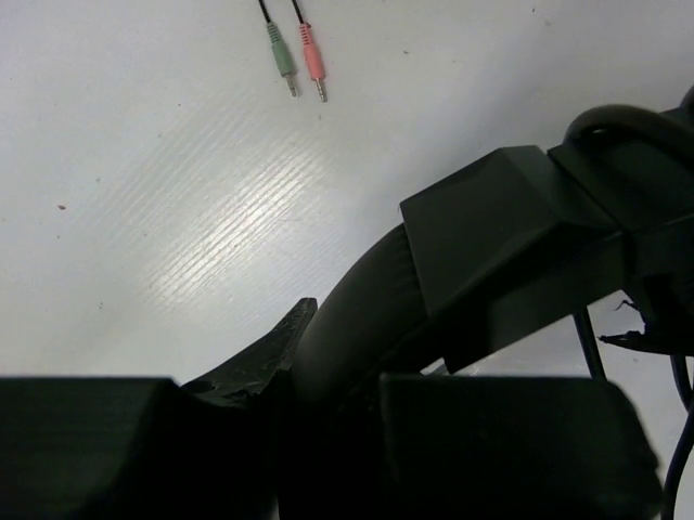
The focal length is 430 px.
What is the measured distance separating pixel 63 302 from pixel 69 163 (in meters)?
0.104

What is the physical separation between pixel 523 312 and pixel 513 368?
27.7 cm

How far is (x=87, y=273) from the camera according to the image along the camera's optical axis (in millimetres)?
309

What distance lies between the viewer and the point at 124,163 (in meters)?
0.290

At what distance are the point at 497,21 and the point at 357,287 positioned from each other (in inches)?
10.30

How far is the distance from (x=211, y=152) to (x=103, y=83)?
0.271 ft

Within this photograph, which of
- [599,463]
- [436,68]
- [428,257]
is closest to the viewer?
[599,463]

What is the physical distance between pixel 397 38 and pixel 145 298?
25.0 cm

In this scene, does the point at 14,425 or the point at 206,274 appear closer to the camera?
the point at 14,425

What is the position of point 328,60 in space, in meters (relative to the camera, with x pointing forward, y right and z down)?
(0.272, -0.012, -0.131)

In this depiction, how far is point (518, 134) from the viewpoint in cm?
27.9

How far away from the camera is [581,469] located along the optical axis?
31 millimetres

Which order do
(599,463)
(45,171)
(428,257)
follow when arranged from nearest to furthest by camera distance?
(599,463) < (428,257) < (45,171)

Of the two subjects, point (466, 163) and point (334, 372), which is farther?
point (466, 163)

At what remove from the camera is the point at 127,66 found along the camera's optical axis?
10.86 inches

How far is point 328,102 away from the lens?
27.8 centimetres

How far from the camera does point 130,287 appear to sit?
0.311 meters

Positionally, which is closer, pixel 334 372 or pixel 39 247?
pixel 334 372

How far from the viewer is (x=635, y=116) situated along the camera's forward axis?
0.215 feet

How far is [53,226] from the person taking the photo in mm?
302

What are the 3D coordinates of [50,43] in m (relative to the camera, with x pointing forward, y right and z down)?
(0.274, -0.193, -0.143)

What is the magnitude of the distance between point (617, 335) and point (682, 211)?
0.290 meters

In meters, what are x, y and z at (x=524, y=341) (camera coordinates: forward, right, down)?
(0.307, 0.128, 0.056)
